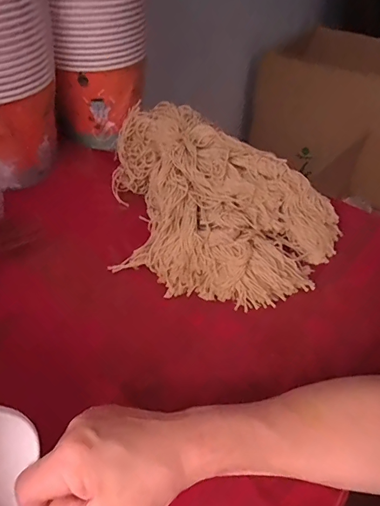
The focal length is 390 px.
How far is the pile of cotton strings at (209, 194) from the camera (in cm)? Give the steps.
Opposite edges: (116, 200), (330, 201)
Actual size: about 27.1 cm
Apparent size = sqrt((330 - 116)^2 + (201 - 200)^2) = 214 px
Depth = focal length * actual size / apparent size = 390 * 27.1 / 214 = 49.4 cm
